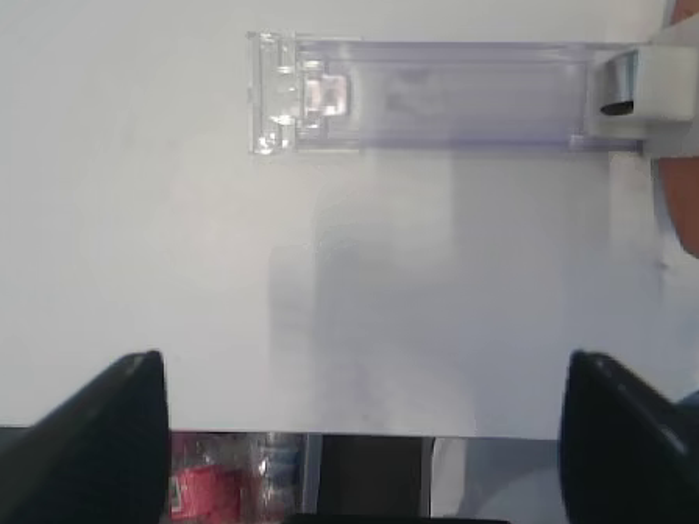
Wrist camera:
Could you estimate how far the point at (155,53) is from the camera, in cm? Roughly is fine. 24
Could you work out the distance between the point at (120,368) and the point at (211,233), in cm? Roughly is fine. 14
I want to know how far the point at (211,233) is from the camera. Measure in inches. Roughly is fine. 10
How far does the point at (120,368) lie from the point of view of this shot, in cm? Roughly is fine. 11
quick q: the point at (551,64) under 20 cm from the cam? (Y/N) N.
